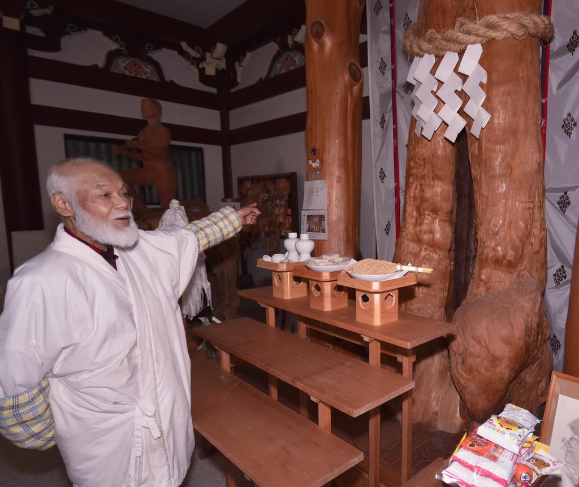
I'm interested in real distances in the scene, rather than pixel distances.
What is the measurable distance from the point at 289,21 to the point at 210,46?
1.42 metres

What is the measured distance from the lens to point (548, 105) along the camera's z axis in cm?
215

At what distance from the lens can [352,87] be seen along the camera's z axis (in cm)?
264

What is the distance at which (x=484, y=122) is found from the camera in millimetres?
1880

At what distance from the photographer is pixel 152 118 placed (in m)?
3.73

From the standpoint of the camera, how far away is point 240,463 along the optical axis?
56.8 inches

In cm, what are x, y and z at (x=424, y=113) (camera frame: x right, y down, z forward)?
(77, -73, 211)

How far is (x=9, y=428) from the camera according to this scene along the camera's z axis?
139cm

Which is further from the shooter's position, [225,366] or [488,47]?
[225,366]

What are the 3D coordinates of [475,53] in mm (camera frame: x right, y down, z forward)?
(931, -951, 1869)

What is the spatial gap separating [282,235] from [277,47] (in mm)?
2515

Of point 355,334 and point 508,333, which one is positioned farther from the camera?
point 355,334

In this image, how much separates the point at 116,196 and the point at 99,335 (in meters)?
0.56

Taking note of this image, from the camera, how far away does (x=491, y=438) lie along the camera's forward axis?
1.21m

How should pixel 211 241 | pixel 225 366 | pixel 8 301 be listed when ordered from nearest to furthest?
pixel 8 301 < pixel 211 241 < pixel 225 366

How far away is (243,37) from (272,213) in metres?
2.33

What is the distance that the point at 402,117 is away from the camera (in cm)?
281

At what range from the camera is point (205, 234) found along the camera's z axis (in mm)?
1999

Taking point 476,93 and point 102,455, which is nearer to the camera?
point 102,455

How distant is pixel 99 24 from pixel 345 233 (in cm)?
444

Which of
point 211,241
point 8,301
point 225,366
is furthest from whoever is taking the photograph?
point 225,366

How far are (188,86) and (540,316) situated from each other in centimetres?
547

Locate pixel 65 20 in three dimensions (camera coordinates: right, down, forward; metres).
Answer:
(-2.68, -2.67, 4.46)
